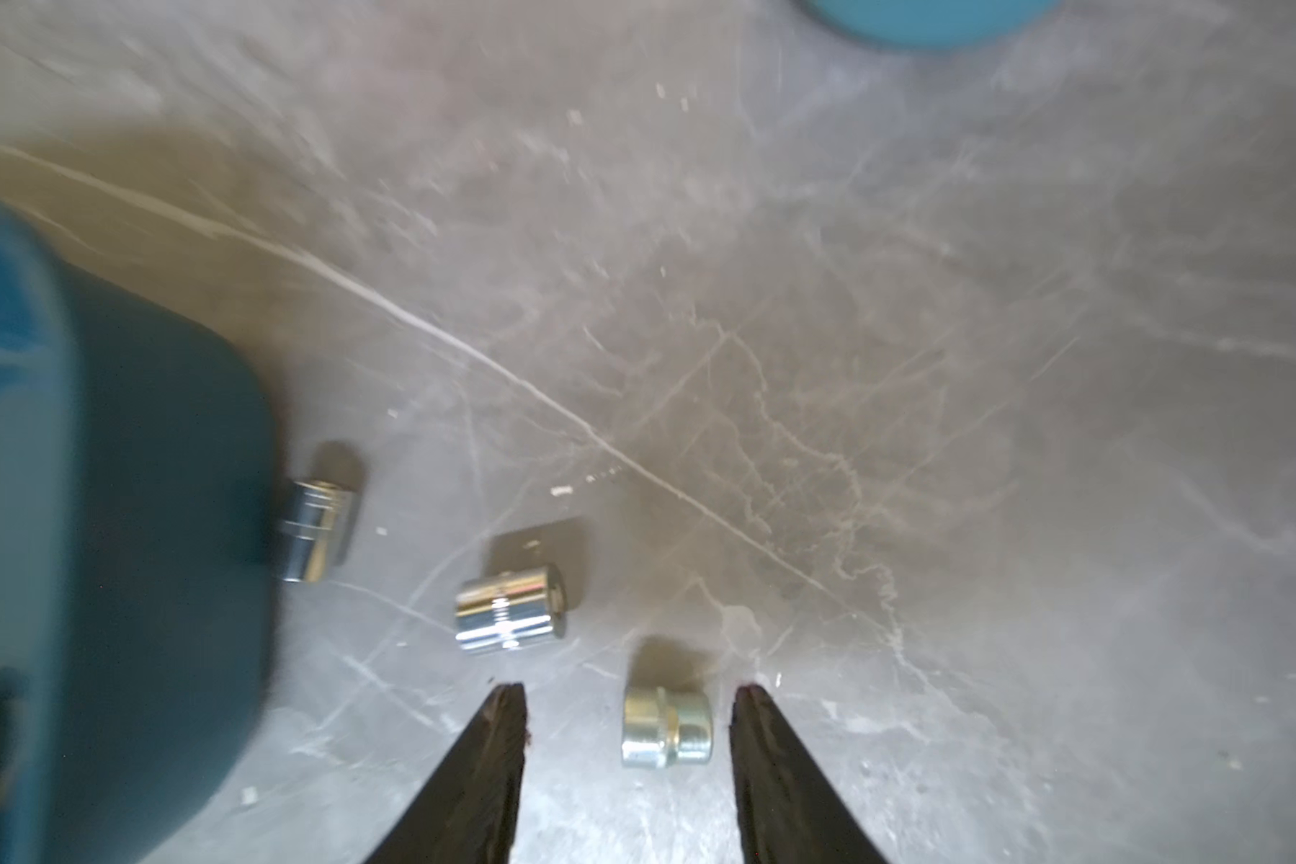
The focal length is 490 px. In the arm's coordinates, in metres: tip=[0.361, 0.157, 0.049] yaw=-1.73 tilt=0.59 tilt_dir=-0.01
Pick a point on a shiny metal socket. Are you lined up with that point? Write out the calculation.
Shiny metal socket: at (669, 731)
Spot straight below the gripper: (633, 641)
Error right in the image ≈ 0.010 m
Error up in the image ≈ -0.020 m
Image right, in the arm's axes = (cos(yaw), sin(yaw)) = (cos(-1.73), sin(-1.73)) = (-0.159, -0.987)
Image up, in the arm's axes = (-sin(yaw), cos(yaw)) = (0.987, -0.159)
Move = error right * image right + error up * image up = 0.010 * (-0.159, -0.987) + (-0.020) * (0.987, -0.159) = (-0.021, -0.007) m
Goal = tip + move = (0.361, 0.157) + (-0.021, -0.007) = (0.340, 0.150) m
Length of the move = sqrt((-0.021)^2 + (-0.007)^2) = 0.022 m
Lined up (within 0.02 m)? 0.022 >= 0.02, so no
